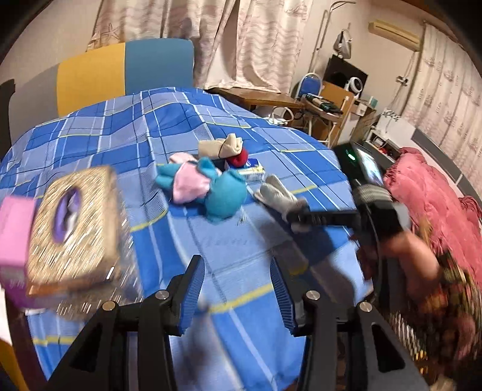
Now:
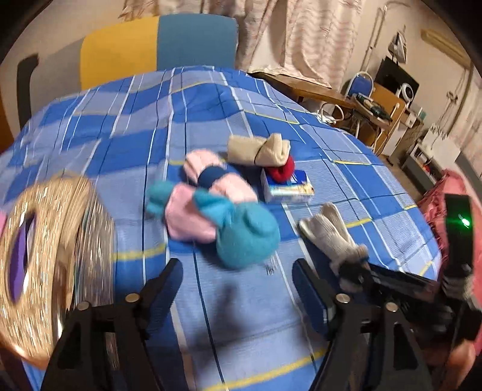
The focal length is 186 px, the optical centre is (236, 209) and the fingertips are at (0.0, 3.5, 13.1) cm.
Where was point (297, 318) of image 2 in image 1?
[267, 248]
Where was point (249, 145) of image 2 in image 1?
[213, 145]
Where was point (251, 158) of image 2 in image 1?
[216, 153]
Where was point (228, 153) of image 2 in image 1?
[199, 153]
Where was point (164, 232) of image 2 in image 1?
[164, 202]
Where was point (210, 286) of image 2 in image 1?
[203, 233]
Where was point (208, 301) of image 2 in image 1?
[203, 243]
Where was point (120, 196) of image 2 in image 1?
[123, 189]
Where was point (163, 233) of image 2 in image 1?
[163, 203]
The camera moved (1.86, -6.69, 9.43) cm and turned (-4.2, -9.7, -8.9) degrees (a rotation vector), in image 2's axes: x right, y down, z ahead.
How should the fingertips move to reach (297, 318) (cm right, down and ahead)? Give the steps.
In image 1: (267, 248)
Lens distortion: too large to triangulate
Depth by eye ≈ 16.6 cm
Right of the camera ≈ 6.5 cm
Down from the camera ≈ 11.6 cm
Offset = (right, down, depth) - fingertips = (6.5, 11.6, 16.6) - (0.0, 3.5, 13.1) = (6.5, 8.1, 3.5) cm
Between the fingers? no
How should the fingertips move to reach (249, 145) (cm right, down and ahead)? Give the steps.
In image 1: (213, 145)
Lens distortion: too large to triangulate
Depth by eye ≈ 26.7 cm
Right of the camera ≈ 1.9 cm
Down from the camera ≈ -9.7 cm
Offset = (right, down, depth) - fingertips = (1.9, -9.7, 26.7) - (0.0, 3.5, 13.1) = (1.9, -13.2, 13.6) cm
Between the fingers? no
